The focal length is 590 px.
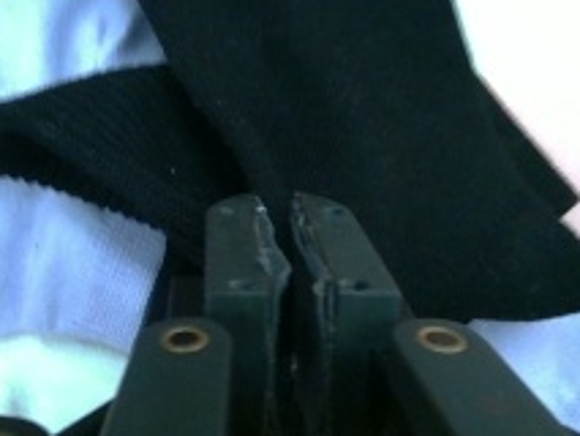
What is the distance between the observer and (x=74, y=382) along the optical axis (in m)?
0.144

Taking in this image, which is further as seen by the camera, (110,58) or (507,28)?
(507,28)

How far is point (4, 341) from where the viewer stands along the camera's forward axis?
144 millimetres

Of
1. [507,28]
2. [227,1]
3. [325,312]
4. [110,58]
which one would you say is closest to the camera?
[325,312]

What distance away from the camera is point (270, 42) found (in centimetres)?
13.1

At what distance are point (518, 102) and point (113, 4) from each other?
11.7cm

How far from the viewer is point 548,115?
0.175 meters

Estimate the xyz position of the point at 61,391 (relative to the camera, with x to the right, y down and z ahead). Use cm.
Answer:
(-5.7, 4.3, 14.3)

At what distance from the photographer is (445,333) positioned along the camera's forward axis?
72 millimetres

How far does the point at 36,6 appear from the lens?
144 mm

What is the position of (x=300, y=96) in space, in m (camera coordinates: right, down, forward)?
(0.002, -0.026, 0.128)

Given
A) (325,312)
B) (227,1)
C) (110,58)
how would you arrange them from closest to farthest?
(325,312) < (227,1) < (110,58)

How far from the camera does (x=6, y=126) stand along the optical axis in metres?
0.108

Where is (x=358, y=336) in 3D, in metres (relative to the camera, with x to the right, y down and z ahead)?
(0.008, 0.015, 0.077)

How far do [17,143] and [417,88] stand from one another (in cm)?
9.0

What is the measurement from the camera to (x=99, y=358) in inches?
5.69

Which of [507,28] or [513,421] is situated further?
[507,28]

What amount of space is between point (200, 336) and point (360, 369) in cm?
2.2

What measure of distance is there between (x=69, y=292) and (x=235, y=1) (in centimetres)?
7.9

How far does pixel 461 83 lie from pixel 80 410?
4.81 inches

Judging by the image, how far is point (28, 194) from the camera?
0.460 ft

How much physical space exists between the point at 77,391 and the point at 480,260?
99 mm

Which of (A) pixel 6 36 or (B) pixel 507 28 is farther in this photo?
(B) pixel 507 28
